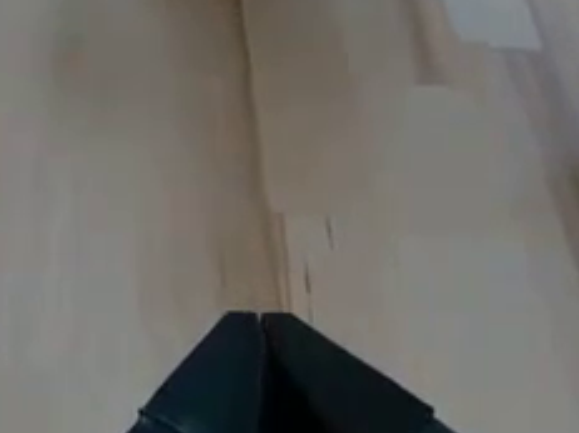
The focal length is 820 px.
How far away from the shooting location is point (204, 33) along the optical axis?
32.2 cm

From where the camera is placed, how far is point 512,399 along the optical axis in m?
0.269

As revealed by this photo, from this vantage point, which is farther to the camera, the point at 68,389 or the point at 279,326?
the point at 68,389

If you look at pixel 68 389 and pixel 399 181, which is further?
pixel 399 181

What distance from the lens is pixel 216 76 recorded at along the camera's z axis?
0.311 meters

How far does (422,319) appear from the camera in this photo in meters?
0.276

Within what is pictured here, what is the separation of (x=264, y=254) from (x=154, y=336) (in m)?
0.049

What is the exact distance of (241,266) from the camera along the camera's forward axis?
0.267 m

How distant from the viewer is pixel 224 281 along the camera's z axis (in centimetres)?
26.2

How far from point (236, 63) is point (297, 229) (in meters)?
0.077

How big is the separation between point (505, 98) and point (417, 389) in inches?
5.54

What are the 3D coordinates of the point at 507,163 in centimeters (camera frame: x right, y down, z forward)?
(8.2, -2.0, 32.6)

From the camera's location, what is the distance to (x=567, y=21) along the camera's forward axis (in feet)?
1.266

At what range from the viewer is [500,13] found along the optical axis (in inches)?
14.84

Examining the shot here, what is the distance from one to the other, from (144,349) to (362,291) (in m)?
0.076

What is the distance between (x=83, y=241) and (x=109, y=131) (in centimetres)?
4.7

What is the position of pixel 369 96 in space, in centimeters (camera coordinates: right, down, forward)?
(3.0, -4.7, 32.6)

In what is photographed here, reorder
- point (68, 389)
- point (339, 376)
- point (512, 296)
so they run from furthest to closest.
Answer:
point (512, 296), point (68, 389), point (339, 376)

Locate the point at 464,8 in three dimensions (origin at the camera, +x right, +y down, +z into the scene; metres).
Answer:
(0.076, -0.092, 0.373)

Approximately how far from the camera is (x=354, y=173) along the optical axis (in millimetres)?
302

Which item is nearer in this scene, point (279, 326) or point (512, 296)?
point (279, 326)

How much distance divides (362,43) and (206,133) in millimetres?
87

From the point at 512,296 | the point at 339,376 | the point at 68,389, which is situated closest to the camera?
the point at 339,376
